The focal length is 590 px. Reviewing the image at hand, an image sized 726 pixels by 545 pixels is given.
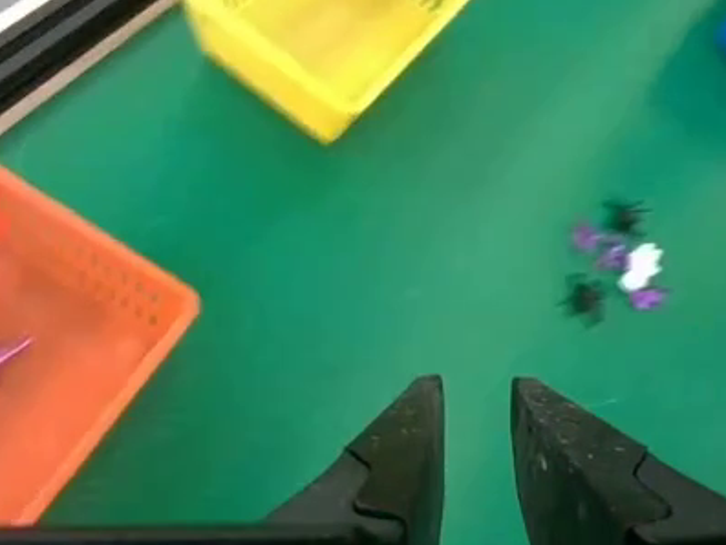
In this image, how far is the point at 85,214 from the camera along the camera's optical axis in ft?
0.994

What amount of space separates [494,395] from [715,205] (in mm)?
227

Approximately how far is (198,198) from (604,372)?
0.247 meters

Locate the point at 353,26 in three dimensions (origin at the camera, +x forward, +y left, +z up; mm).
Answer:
(369, 4, 150)

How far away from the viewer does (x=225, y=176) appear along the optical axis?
325mm

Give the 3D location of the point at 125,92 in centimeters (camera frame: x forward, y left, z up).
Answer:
(32.8, 12.3, 9.4)

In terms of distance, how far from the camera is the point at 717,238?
0.388 metres

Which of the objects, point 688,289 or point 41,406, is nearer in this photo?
point 41,406

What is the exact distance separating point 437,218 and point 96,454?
0.209 metres

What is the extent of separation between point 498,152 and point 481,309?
0.105 meters

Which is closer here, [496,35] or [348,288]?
[348,288]

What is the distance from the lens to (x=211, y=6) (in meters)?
0.287

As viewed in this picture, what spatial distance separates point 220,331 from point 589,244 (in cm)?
22.6

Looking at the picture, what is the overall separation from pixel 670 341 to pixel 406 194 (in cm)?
18.9

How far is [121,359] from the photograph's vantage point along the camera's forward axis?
0.918 feet

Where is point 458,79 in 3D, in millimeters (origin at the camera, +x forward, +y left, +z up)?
(381, -62, 123)

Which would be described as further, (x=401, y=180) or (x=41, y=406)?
(x=401, y=180)

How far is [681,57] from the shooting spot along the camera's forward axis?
1.435 ft

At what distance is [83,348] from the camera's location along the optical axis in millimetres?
278

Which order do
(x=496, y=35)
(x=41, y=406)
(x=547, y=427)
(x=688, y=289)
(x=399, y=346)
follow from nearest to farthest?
(x=547, y=427) < (x=41, y=406) < (x=399, y=346) < (x=688, y=289) < (x=496, y=35)

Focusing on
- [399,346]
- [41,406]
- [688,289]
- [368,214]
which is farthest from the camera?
[688,289]

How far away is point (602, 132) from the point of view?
1.293ft

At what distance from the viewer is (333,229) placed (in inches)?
12.92
